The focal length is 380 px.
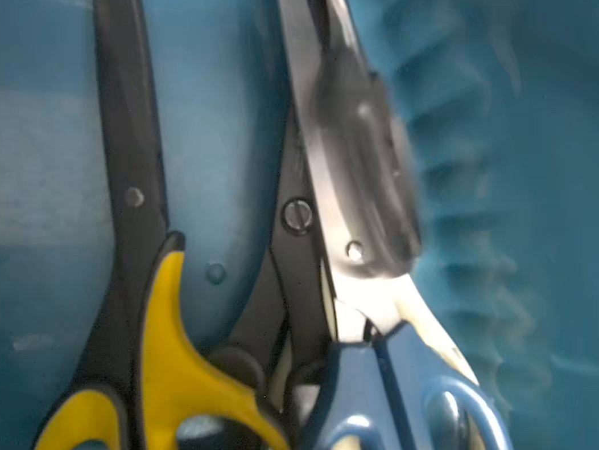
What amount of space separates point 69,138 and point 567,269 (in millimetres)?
128

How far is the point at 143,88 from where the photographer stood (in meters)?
0.096

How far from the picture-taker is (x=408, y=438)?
84mm

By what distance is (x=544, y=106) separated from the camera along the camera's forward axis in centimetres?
9.0

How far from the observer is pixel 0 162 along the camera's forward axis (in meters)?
0.093

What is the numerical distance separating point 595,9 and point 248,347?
101 millimetres

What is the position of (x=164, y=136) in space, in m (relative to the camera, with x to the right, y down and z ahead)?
(-0.037, -0.022, 0.106)

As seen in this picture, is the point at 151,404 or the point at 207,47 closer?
the point at 151,404

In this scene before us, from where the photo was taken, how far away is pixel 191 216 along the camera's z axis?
0.108 meters

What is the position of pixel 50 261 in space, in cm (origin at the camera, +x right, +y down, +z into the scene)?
(-6.4, 0.9, 9.6)

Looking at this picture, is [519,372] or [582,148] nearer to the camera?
[582,148]

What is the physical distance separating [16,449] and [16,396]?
0.013m

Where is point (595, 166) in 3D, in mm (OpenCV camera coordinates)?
(63, -11, 84)

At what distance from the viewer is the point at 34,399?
0.094 m

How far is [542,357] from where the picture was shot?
0.347 feet

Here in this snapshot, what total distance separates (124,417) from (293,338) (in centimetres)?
4.3

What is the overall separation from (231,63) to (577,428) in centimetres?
13.3

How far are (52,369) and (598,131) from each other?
138 millimetres

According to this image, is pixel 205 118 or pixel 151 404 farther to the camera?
pixel 205 118

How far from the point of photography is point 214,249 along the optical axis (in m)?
0.110

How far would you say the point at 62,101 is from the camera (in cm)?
9.8
